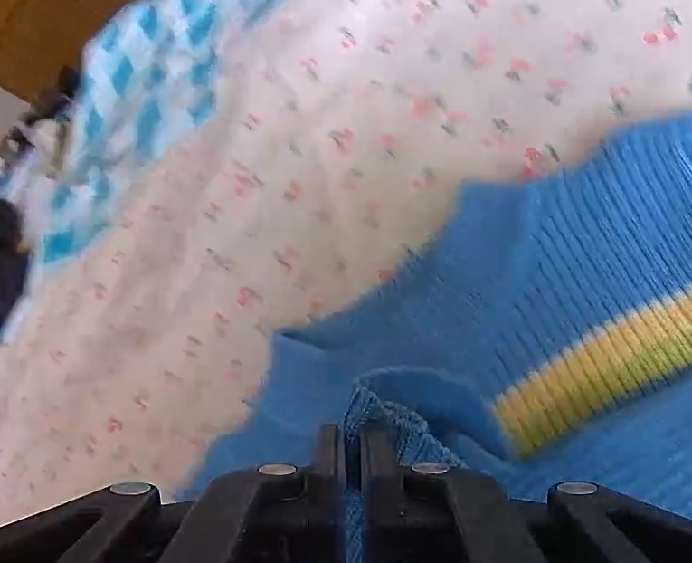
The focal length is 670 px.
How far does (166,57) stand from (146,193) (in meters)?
0.26

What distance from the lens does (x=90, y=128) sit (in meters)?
1.07

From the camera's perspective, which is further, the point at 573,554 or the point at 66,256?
the point at 66,256

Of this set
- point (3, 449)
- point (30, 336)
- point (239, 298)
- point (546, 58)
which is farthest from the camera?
point (30, 336)

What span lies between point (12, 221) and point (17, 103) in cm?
137.2

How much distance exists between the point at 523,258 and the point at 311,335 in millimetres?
113

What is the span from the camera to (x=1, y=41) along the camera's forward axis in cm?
203.1

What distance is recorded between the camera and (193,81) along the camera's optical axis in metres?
0.69

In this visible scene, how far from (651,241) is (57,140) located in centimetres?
116.8

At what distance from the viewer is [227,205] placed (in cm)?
43.9

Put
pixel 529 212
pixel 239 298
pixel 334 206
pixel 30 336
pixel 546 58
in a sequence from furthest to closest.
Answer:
pixel 30 336 → pixel 239 298 → pixel 334 206 → pixel 546 58 → pixel 529 212

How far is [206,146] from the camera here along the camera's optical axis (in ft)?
1.91

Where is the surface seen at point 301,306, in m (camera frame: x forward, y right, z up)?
(0.354, -0.023, -0.013)

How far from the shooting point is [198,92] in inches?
26.16

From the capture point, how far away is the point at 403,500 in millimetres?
96

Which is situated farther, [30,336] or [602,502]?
[30,336]

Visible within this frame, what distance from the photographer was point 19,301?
778mm

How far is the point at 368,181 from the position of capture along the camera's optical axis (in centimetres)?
35.0

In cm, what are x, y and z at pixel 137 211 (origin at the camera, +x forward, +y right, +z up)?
(61.8, -19.8, 6.6)

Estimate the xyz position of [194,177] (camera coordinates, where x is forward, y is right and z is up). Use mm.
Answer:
(571, -131, 89)

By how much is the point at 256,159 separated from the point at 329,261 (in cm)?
12.8

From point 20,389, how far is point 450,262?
571 millimetres

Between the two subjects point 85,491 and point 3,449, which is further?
point 3,449
